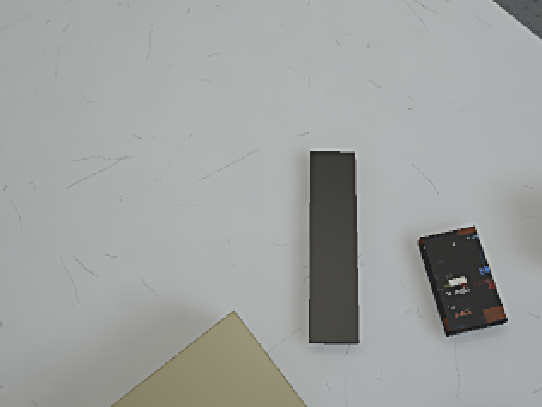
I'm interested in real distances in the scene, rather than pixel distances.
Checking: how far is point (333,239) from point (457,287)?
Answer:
7.4 centimetres.
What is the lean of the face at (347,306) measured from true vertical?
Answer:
90°.
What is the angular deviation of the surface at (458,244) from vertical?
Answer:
90°.
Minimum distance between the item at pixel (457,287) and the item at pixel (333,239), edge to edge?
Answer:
3.6 centimetres.
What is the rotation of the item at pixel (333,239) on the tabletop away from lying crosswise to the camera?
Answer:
88°.
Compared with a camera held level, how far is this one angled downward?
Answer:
69°.
